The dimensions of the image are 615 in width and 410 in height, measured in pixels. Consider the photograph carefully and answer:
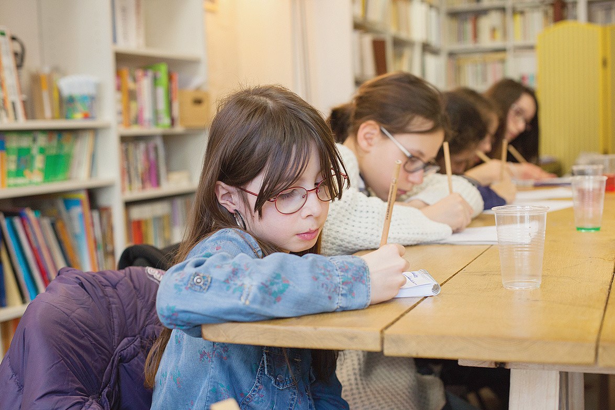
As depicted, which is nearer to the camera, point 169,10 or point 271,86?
point 271,86

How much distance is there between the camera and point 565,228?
1582mm

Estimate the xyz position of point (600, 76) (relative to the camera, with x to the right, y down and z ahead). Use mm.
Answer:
(2250, -986, 4695)

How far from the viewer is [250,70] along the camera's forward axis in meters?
3.98

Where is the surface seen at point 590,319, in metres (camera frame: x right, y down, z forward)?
(0.35, 0.14, 0.76)

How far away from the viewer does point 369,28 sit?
4473 mm

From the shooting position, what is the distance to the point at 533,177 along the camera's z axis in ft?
10.2

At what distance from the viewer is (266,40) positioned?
3969mm

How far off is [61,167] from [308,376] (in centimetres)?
180

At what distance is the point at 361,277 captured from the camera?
2.87 feet

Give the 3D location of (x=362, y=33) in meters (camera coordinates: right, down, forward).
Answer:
(0.39, -1.22, 4.35)

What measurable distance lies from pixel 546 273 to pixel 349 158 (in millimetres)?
678

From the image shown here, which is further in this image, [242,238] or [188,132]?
[188,132]

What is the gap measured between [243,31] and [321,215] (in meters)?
3.18

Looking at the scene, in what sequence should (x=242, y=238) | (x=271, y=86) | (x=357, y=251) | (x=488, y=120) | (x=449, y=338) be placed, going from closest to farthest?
(x=449, y=338) → (x=242, y=238) → (x=271, y=86) → (x=357, y=251) → (x=488, y=120)

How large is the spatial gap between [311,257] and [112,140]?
1981mm

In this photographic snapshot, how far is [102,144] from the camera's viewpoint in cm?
266

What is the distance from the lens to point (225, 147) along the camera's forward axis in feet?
3.44

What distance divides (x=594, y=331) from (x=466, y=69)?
5.61 meters

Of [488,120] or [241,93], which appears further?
[488,120]

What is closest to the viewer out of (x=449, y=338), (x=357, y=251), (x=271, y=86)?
(x=449, y=338)

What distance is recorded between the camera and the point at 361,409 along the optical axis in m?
1.55

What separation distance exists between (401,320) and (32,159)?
204 cm
